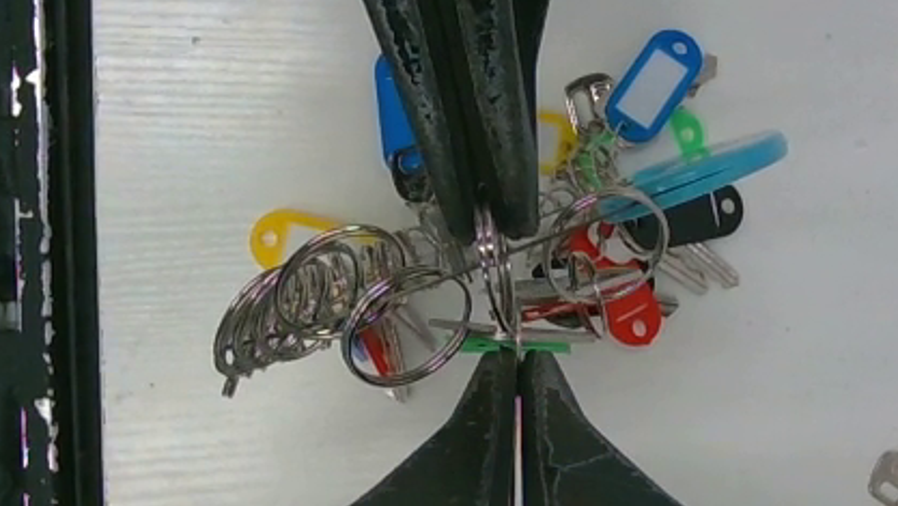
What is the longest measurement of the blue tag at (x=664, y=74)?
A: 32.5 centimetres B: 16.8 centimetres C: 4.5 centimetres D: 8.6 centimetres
C: 4.5 centimetres
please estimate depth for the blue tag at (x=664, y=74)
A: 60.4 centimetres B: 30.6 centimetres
B: 30.6 centimetres
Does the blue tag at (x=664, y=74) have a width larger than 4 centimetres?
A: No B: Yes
A: No
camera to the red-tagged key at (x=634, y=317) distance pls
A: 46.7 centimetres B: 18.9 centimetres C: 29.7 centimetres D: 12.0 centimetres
C: 29.7 centimetres
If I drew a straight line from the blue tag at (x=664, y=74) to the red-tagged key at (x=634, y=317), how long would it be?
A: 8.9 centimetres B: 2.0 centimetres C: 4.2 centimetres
A: 8.9 centimetres
